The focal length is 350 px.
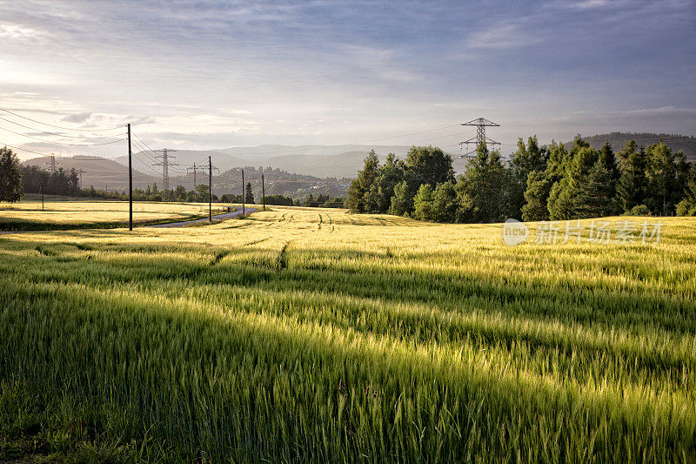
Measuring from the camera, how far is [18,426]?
6.59 ft

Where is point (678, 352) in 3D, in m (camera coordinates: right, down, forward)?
(3.07, 1.12, 3.23)

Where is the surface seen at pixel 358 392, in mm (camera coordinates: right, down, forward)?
(62, 986, 2139)

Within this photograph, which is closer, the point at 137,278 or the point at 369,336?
the point at 369,336

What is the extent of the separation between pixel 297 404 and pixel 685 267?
11.4m

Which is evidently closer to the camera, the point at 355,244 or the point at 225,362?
the point at 225,362

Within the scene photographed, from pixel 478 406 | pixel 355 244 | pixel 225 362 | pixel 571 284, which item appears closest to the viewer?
pixel 478 406

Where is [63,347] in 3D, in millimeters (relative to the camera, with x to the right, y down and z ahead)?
(-2505, 1020, 3062)

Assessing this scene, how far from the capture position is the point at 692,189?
69625 mm

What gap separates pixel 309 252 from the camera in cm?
1430

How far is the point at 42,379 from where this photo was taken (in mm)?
2553

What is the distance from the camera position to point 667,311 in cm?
555

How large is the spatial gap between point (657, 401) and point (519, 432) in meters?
0.91

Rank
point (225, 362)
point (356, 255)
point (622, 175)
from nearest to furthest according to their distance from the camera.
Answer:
point (225, 362) < point (356, 255) < point (622, 175)

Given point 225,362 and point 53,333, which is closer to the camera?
point 225,362

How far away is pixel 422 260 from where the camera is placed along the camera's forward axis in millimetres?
11883

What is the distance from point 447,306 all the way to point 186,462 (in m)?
4.50

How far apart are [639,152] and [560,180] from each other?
761 inches

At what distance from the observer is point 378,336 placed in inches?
143

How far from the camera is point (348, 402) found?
217cm

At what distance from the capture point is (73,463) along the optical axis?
5.73 feet

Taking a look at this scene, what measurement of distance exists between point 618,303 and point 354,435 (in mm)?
6519

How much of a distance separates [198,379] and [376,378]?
1.23 m
